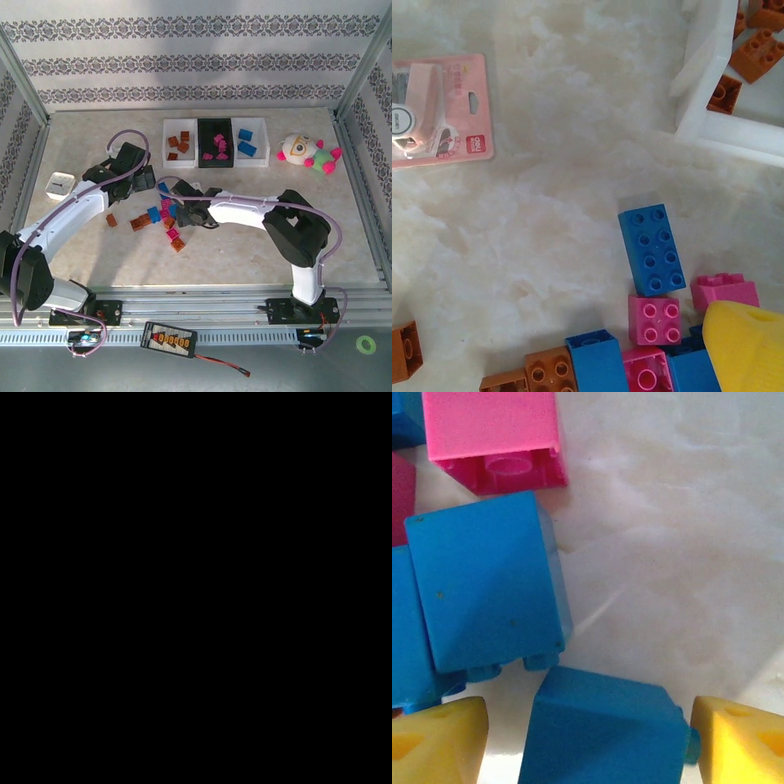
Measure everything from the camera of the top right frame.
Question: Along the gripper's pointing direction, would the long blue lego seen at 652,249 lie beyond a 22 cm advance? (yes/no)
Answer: No

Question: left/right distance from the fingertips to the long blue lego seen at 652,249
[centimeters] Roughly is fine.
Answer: Right 8 cm

